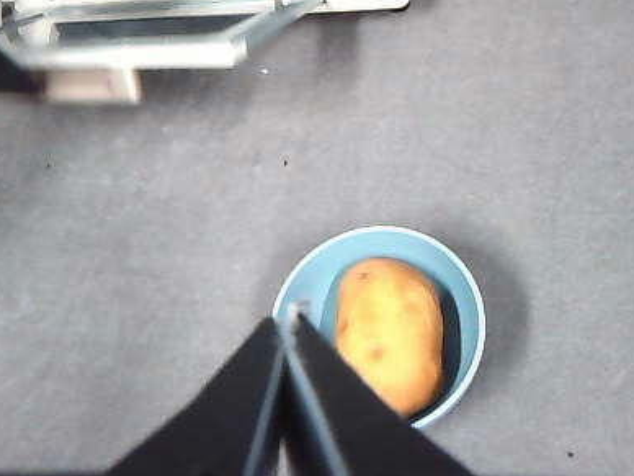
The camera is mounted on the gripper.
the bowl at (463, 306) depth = 17.0 in.
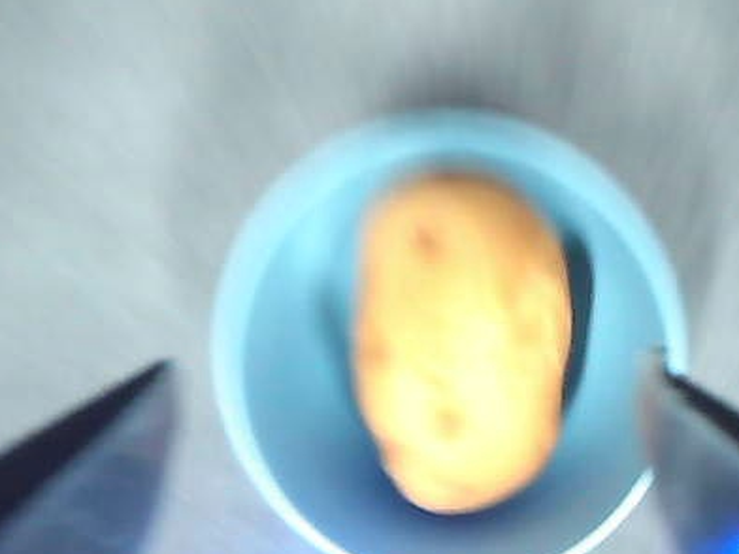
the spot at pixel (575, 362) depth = 10.5 in.
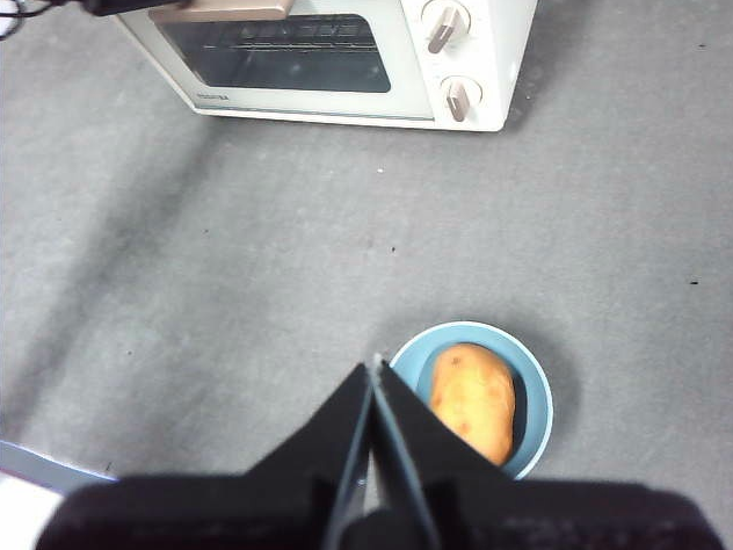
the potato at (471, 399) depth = 14.3 in.
